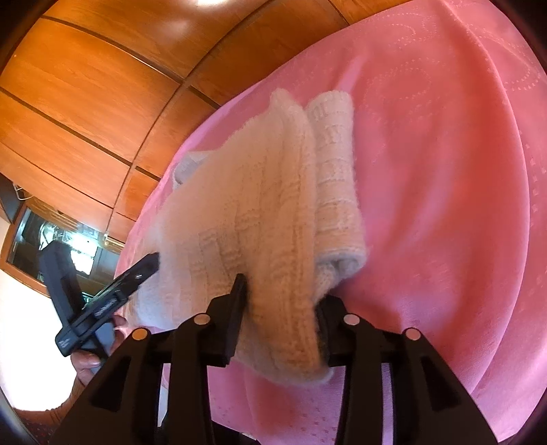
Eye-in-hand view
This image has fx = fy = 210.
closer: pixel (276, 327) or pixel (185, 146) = Pixel (276, 327)
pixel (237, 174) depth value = 6.7 inches
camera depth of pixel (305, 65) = 9.8 inches
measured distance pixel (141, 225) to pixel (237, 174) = 24.9 inches
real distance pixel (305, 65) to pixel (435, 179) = 10.8 inches
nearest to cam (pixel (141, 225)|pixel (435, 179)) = Pixel (435, 179)
